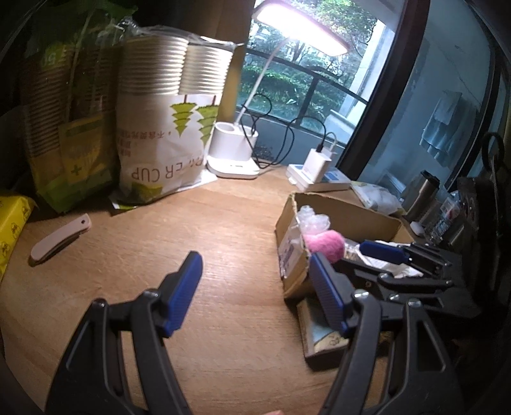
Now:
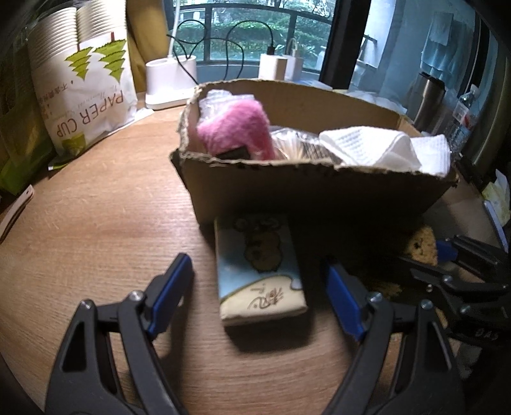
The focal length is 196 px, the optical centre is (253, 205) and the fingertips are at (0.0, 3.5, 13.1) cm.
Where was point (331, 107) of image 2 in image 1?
[361, 219]
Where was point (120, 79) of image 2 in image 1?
[205, 145]
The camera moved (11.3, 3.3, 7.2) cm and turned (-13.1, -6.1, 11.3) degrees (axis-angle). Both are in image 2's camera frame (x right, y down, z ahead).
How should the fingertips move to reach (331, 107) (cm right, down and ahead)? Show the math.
Match in image 1: (361, 219)
Lens distortion: too large to triangulate
Depth: about 19.2 cm
Right of the camera: about 9.0 cm
Down from the camera: about -11.3 cm
Offset = (right, down, depth) - fingertips = (9.0, -11.3, 19.2) - (0.0, 3.5, 13.1) = (9.0, -14.8, 6.1) cm
Is that point where the fingertips would close? no
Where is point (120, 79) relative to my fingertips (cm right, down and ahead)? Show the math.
Match in image 1: (205, 145)
Lens distortion: too large to triangulate
Depth: about 17.1 cm
Right of the camera: about -17.4 cm
Down from the camera: about -16.5 cm
Offset = (right, down, depth) - fingertips = (-17.4, -16.5, 17.1) - (0.0, 3.5, 13.1) = (-17.4, -20.0, 4.0) cm
Is that point where the fingertips would close? no
